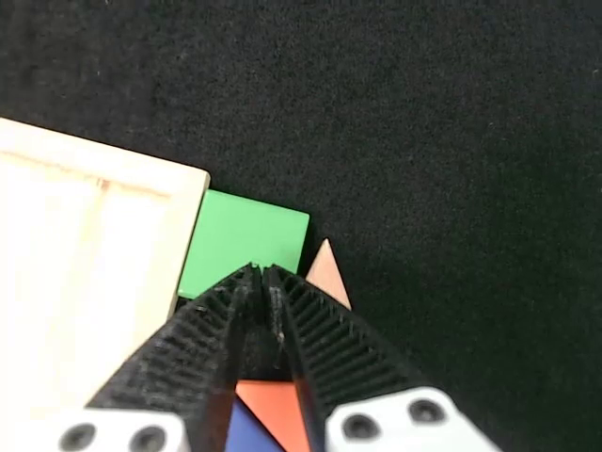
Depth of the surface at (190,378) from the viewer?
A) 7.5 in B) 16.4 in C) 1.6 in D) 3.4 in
D
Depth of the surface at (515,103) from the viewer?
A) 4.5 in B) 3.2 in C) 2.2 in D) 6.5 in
D
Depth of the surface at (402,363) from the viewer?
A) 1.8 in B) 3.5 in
B
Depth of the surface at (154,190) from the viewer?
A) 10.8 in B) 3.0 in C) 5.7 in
C
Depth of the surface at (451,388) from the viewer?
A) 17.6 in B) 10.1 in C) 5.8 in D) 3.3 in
C
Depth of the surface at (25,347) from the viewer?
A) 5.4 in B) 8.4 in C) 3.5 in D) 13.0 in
A
